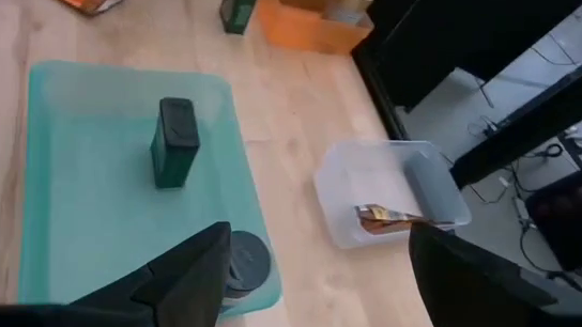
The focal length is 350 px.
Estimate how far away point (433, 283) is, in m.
0.089
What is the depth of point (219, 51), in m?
0.508
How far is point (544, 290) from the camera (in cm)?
6.3
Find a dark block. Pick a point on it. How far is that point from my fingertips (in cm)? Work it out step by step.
Where the fingertips would meet: pixel (319, 232), depth ≈ 10.9 cm
Dark block: pixel (174, 145), depth ≈ 30.4 cm
Ahead = object depth − fingertip depth = 30.4 − 10.9 = 19.5 cm
Right of the fingertips ≈ -10.8 cm
Down from the fingertips ≈ -4.3 cm
Total distance = √(ahead² + right² + down²) = √(19.5² + (-10.8)² + (-4.3)²) = 22.7 cm
